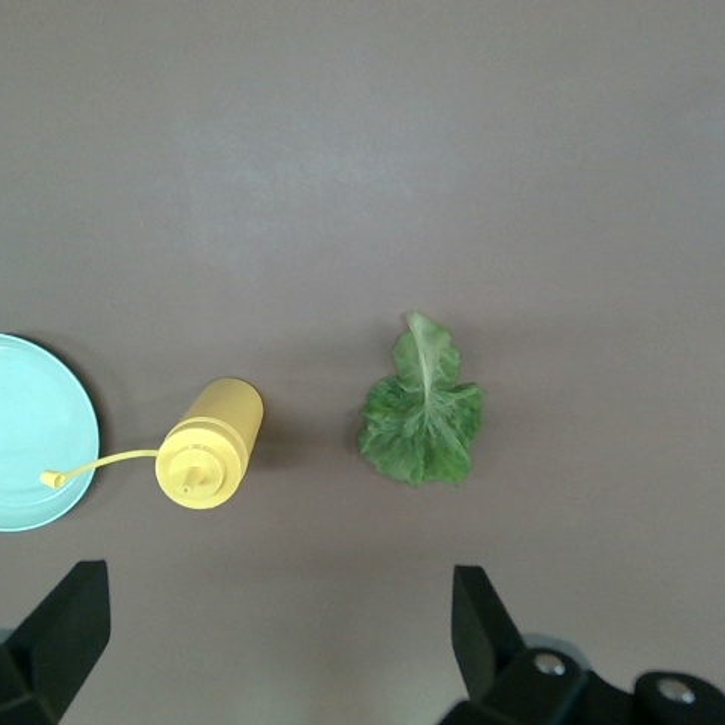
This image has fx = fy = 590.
- If the yellow squeeze bottle seen at <206, 453> were exchanged with the green lettuce leaf, would the yellow squeeze bottle seen at <206, 453> have to travel rightward in the camera's view? Return JSON.
- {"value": "yes"}
- Sweeping across the picture rightward, which of the green lettuce leaf or the yellow squeeze bottle seen at <206, 453> gets touched first? Return JSON.
- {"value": "the yellow squeeze bottle"}
